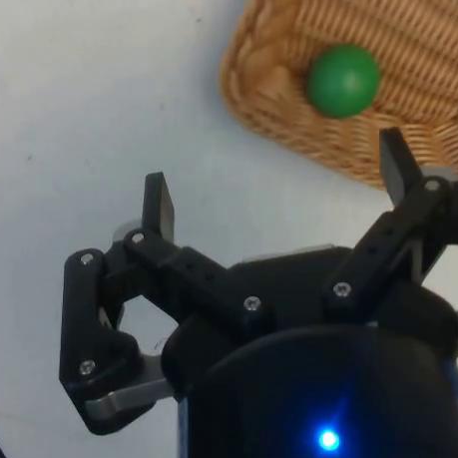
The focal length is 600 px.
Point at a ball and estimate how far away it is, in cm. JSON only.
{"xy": [342, 81], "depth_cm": 35.9}
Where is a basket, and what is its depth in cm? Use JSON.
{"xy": [270, 114], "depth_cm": 36.6}
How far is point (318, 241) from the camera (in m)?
0.491
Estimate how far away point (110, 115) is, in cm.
43.6
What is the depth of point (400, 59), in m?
0.383
